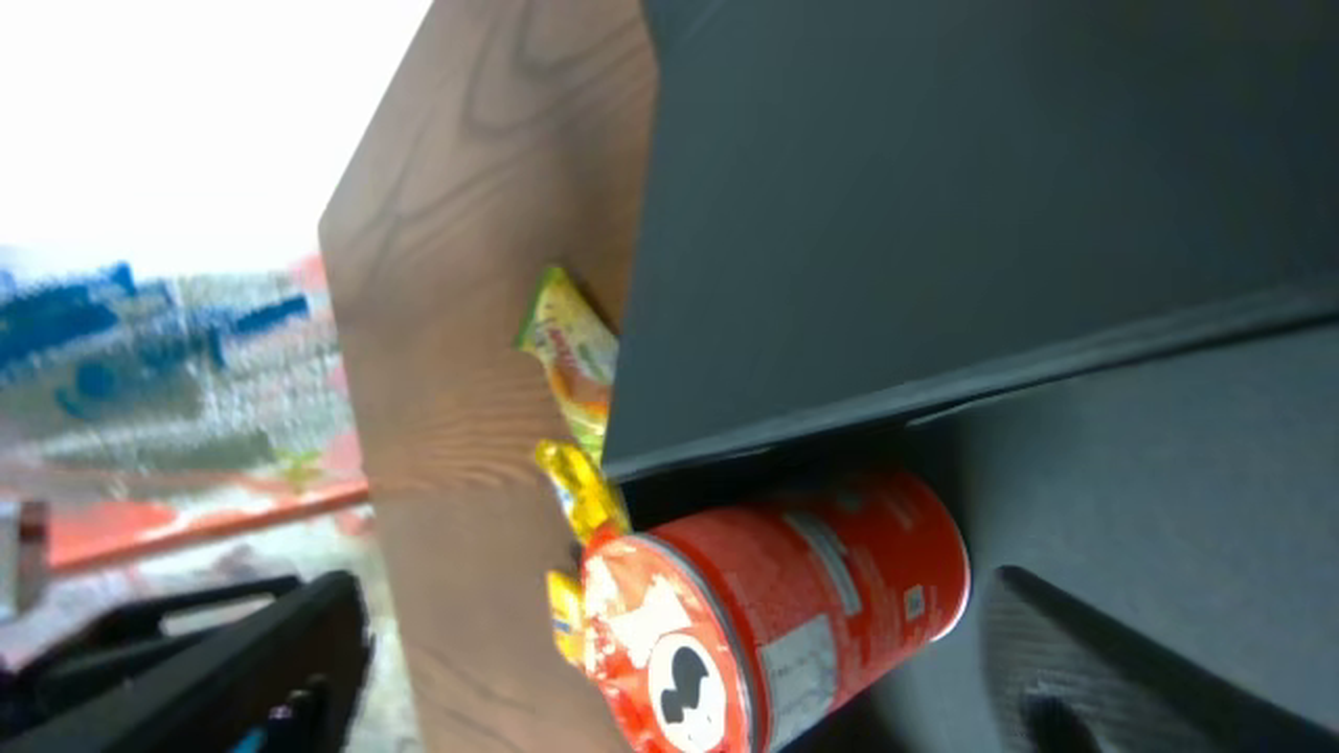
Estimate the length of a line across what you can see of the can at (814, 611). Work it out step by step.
True size: about 12.3 cm
Opposite edges: (587, 669), (970, 572)
Size in the image = sqrt((970 - 587)^2 + (669 - 572)^2) = 395 px
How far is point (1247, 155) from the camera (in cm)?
9.3
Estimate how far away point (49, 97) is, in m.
0.563
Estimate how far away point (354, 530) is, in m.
1.072
